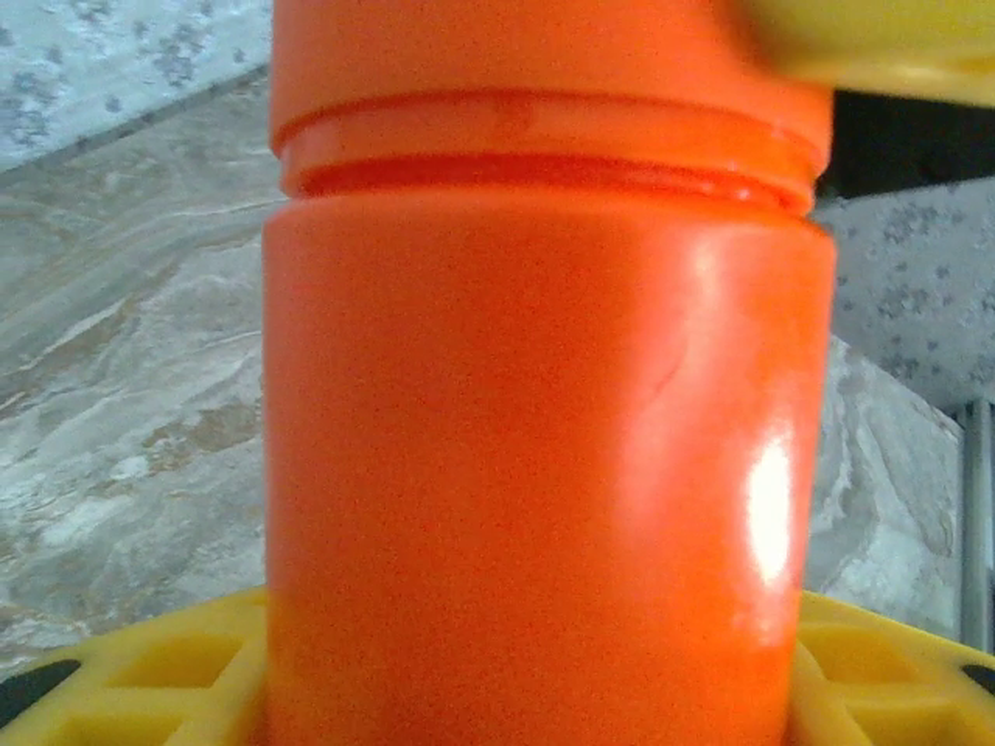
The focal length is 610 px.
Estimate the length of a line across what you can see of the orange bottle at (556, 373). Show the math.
Physical size ~ 5.0 cm
Edge pixels: (266, 373), (821, 373)
Apparent size = 821 - 266 = 555 px
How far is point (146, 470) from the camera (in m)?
0.317
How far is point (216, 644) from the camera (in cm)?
6.7
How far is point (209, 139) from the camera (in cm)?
45.3
